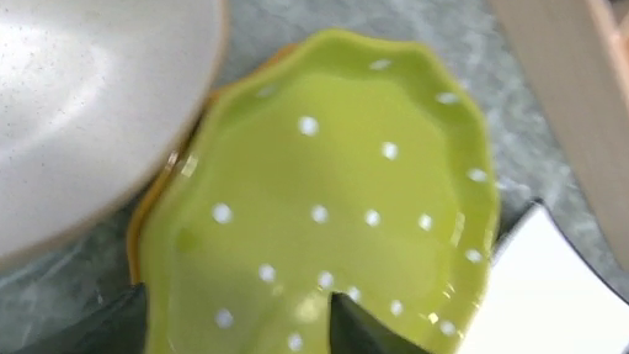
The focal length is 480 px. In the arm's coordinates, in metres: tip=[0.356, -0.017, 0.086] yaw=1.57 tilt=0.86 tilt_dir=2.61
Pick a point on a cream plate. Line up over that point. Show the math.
Cream plate: pixel (12, 93)
Spot straight below the gripper: (188, 275)
Gap right in the picture: about -0.056 m
Gap up in the picture: about 0.064 m
Picture right, in the arm's axes = (cos(yaw), sin(yaw)) = (cos(1.57), sin(1.57)) = (0.001, 1.000)
Picture up, in the arm's axes = (-sin(yaw), cos(yaw)) = (-1.000, 0.001)
Move = gap right * picture right + gap up * picture up = -0.056 * (0.001, 1.000) + 0.064 * (-1.000, 0.001) = (-0.064, -0.056) m
Target = tip + move = (0.356, -0.017) + (-0.064, -0.056) = (0.292, -0.073) m
Distance to move = sqrt((-0.064)^2 + (-0.056)^2) = 0.085 m
Already lined up (within 0.02 m)? 0.085 >= 0.02, so no
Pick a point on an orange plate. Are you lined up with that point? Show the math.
Orange plate: pixel (134, 242)
Spot straight below the gripper: (188, 275)
Gap right in the picture: about -0.020 m
Gap up in the picture: about 0.014 m
Picture right, in the arm's axes = (cos(yaw), sin(yaw)) = (cos(1.57), sin(1.57)) = (0.001, 1.000)
Picture up, in the arm's axes = (-sin(yaw), cos(yaw)) = (-1.000, 0.001)
Move = gap right * picture right + gap up * picture up = -0.020 * (0.001, 1.000) + 0.014 * (-1.000, 0.001) = (-0.014, -0.020) m
Target = tip + move = (0.356, -0.017) + (-0.014, -0.020) = (0.342, -0.037) m
Distance to move = sqrt((-0.014)^2 + (-0.020)^2) = 0.024 m
Lined up (within 0.02 m)? 0.024 >= 0.02, so no
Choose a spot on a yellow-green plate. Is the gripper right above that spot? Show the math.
Yellow-green plate: pixel (332, 216)
Spot straight below the gripper: (188, 275)
Gap right in the picture: about 0.068 m
Gap up in the picture: about 0.020 m
Picture right, in the arm's axes = (cos(yaw), sin(yaw)) = (cos(1.57), sin(1.57)) = (0.001, 1.000)
Picture up, in the arm's axes = (-sin(yaw), cos(yaw)) = (-1.000, 0.001)
Move = gap right * picture right + gap up * picture up = 0.068 * (0.001, 1.000) + 0.020 * (-1.000, 0.001) = (-0.020, 0.068) m
Target = tip + move = (0.356, -0.017) + (-0.020, 0.068) = (0.336, 0.051) m
Distance to move = sqrt((-0.020)^2 + 0.068^2) = 0.071 m
Lined up (within 0.02 m)? 0.071 >= 0.02, so no
